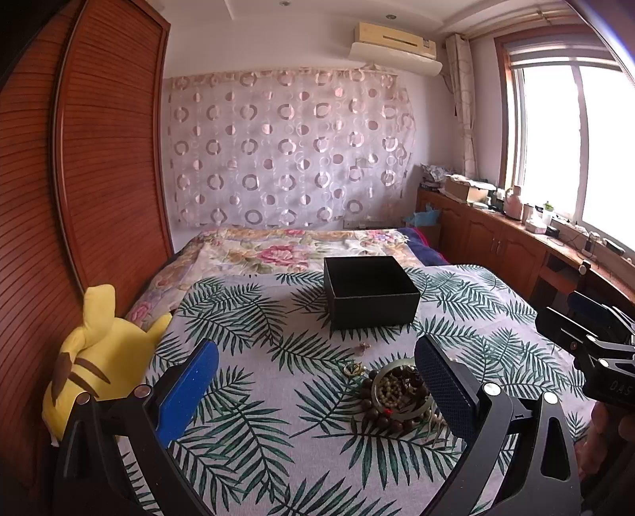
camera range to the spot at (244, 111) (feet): 5.6
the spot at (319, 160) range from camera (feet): 6.6
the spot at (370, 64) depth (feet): 5.3
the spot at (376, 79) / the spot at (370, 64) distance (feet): 0.6
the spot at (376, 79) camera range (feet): 5.5
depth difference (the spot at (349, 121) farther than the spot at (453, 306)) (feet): 4.8
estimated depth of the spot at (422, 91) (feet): 5.7
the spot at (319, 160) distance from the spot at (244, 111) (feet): 2.7
